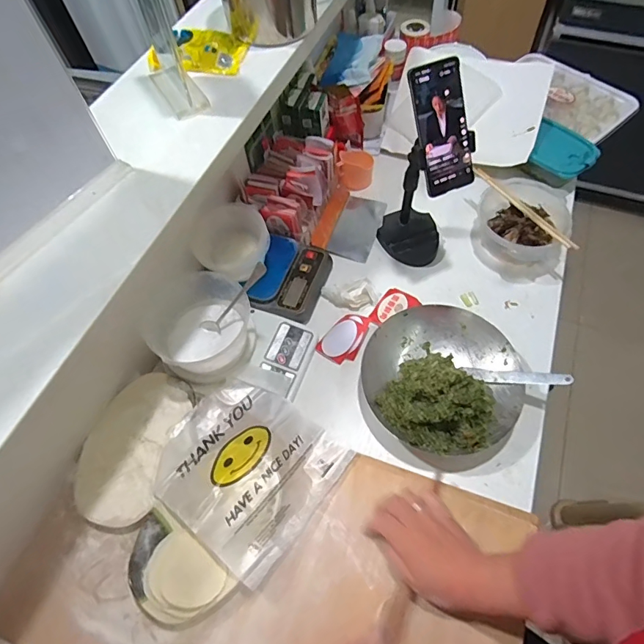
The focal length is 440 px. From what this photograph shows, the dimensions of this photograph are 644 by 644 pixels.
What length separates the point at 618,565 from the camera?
0.350 m

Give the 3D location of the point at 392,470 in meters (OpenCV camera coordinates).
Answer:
(0.093, 0.194, 0.579)

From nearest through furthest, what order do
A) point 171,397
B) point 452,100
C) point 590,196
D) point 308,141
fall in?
point 452,100
point 171,397
point 308,141
point 590,196

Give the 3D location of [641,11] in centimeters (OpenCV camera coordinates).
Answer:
(93.1, -90.4, 122.7)

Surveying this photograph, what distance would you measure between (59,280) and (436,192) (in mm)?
468

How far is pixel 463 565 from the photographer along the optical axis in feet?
1.547

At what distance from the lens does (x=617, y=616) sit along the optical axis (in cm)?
34.8

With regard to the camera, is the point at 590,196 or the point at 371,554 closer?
the point at 371,554

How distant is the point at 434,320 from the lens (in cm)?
67.6

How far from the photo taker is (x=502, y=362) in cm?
63.4

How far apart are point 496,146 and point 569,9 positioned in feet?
2.593

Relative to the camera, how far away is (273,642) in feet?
1.662

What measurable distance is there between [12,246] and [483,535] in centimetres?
62.6

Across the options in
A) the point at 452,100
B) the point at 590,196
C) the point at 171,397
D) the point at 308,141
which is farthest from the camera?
the point at 590,196

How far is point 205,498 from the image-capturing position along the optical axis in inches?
21.40

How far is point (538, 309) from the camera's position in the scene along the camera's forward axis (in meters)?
0.712

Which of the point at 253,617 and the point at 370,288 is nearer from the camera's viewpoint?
the point at 253,617

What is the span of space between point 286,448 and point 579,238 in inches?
66.26

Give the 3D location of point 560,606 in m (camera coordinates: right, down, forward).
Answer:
(0.208, 0.247, 0.385)

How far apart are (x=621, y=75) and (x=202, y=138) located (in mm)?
1612

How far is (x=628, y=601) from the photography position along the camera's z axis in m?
0.342

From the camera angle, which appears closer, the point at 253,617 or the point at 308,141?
the point at 253,617

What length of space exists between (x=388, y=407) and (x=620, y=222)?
68.85 inches
